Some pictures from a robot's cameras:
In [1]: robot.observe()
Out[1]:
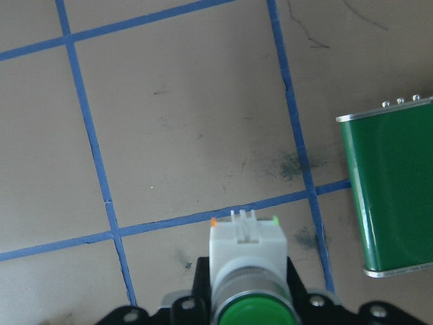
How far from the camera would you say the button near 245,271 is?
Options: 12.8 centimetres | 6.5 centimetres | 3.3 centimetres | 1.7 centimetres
12.8 centimetres
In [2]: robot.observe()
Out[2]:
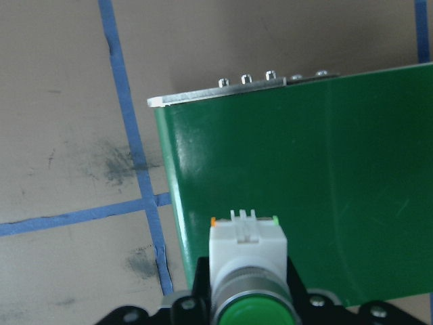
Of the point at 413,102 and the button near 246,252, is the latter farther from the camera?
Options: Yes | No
No
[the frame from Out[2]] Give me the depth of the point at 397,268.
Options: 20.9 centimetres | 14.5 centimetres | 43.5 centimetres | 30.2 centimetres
20.9 centimetres
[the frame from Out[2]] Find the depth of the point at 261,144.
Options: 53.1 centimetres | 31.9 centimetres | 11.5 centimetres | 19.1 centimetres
19.1 centimetres
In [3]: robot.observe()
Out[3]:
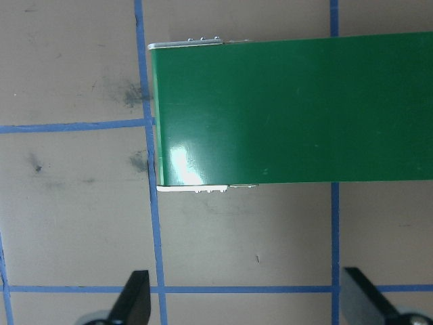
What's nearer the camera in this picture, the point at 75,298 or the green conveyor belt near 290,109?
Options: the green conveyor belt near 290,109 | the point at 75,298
the green conveyor belt near 290,109
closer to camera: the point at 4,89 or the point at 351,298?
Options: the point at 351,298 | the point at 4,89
the point at 351,298
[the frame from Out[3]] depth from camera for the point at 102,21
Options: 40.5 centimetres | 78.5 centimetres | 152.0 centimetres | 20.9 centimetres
40.5 centimetres
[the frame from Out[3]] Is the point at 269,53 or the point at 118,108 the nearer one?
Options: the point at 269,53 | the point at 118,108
the point at 269,53
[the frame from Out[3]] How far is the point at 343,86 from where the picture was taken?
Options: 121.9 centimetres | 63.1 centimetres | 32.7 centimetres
32.7 centimetres
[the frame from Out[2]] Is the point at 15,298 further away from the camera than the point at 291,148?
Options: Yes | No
Yes
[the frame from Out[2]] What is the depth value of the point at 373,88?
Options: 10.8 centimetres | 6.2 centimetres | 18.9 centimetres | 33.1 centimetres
18.9 centimetres
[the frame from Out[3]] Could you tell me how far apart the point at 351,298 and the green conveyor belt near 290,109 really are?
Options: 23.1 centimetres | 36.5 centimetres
23.1 centimetres
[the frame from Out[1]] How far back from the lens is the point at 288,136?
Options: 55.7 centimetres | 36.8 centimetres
36.8 centimetres
